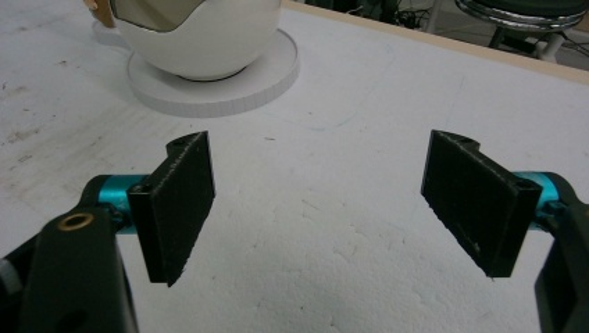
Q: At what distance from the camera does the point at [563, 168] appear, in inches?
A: Approximately 9 in
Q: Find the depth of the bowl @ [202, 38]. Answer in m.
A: Approximately 0.21 m
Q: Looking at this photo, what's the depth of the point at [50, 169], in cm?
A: Approximately 21 cm
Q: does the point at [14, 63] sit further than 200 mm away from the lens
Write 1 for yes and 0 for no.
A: 1
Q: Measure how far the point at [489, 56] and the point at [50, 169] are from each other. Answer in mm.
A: Approximately 434 mm
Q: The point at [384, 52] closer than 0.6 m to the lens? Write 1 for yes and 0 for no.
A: 1
